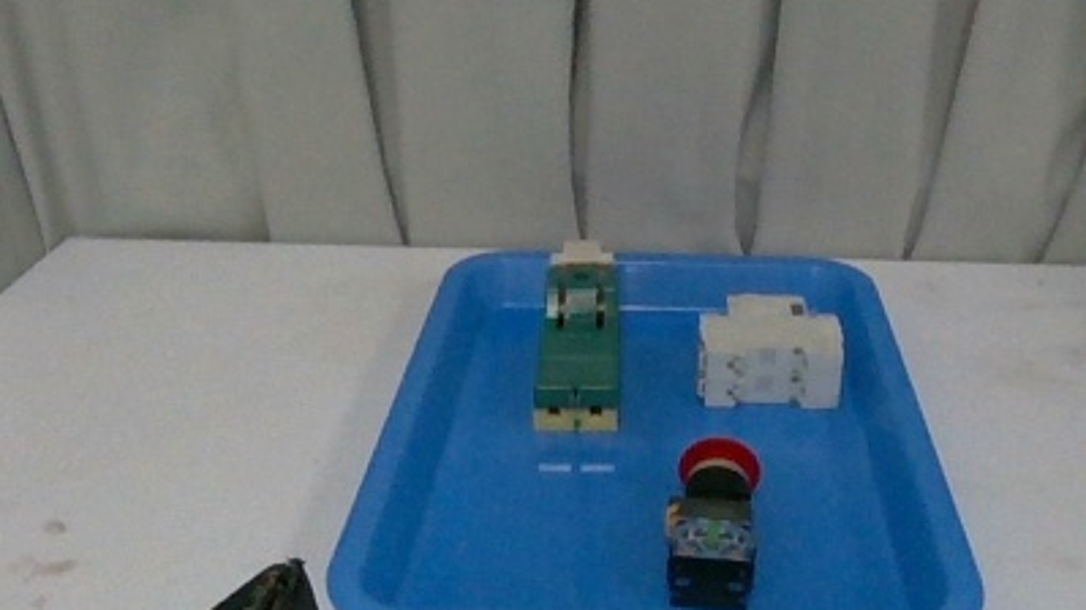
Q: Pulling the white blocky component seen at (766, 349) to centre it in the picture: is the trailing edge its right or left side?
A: Right
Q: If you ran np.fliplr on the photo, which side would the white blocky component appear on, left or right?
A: Left
